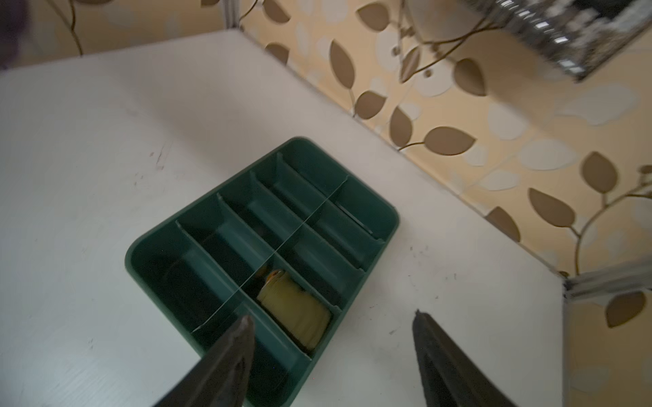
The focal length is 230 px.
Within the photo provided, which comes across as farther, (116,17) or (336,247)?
(116,17)

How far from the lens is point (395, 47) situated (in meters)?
0.51

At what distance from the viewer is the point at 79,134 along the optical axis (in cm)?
39.8

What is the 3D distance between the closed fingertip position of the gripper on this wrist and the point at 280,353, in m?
0.27

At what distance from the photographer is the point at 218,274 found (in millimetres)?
327

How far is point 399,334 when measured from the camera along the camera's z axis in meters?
0.36

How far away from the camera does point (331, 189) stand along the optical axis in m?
0.43

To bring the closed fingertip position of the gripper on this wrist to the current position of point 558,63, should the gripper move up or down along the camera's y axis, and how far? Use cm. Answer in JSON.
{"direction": "up", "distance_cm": 19.9}

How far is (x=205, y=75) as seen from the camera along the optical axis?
569 millimetres

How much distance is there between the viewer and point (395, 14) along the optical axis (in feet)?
1.58

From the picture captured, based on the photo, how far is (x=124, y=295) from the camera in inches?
11.64

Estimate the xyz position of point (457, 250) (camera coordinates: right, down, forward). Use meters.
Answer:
(0.261, 0.104, 0.483)

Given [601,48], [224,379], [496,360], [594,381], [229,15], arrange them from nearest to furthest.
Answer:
[224,379] → [601,48] → [496,360] → [594,381] → [229,15]

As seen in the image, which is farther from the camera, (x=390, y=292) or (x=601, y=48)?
(x=390, y=292)

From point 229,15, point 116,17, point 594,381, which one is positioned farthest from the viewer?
point 229,15

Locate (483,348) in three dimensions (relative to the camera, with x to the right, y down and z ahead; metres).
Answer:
(0.252, 0.238, 0.386)

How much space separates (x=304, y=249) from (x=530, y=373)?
1.404 ft

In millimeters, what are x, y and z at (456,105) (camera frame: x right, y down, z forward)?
(268, -190, 501)

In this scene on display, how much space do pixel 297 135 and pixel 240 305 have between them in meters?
0.36

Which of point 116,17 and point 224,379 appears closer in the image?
point 224,379

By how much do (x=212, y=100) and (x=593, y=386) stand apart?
3.034 ft

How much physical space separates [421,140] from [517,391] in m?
0.49

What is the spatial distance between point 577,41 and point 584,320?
549mm

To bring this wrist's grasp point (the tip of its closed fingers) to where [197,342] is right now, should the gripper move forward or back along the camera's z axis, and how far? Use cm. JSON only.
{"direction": "forward", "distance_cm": 13.6}

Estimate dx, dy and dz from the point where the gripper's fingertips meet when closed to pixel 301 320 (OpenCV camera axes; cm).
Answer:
(-3.7, 8.8, 18.1)

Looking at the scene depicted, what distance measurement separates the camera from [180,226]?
0.29 m

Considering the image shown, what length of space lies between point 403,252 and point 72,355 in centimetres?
47.5
